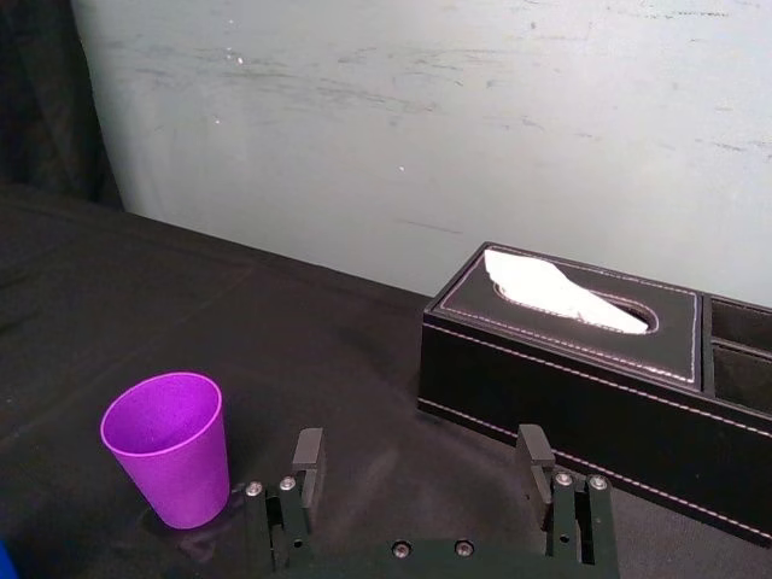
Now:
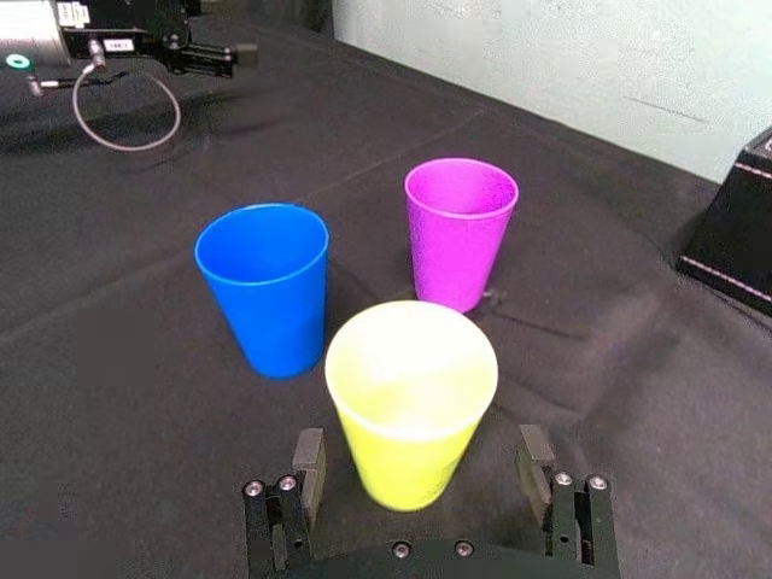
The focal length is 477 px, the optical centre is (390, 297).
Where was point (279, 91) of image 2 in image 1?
[35, 280]
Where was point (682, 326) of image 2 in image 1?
[420, 474]
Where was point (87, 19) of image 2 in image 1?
out of view
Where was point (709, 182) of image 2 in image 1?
hidden
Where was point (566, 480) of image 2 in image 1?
on the gripper
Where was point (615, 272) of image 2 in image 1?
[364, 428]
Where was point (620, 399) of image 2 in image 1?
out of view
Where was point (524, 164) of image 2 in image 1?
[286, 322]
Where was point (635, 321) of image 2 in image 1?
[378, 482]
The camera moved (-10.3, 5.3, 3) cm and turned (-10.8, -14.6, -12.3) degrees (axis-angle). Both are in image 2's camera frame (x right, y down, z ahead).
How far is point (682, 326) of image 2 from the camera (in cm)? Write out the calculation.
Same point in image 1: (420, 474)
Lens distortion: small
Corrected for the turn = (420, 474) rotated by (10.8, 14.6, 12.3) degrees = (512, 398)
Disparity in x = 512 - 682 = -170 px
Pixels from centre = 512 - 390 = 122 px
Depth = (focal length * move right - pixels from centre * move ahead) / disparity = (477 * (-10.3) - 122 * 3) / (-170) = (-4913.1 - 366) / (-170) = -5279.1 / (-170) = 31.1 cm
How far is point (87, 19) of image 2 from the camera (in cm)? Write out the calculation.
Same point in image 1: out of view, so can't triangulate
Depth by eye ≈ 37.8 cm
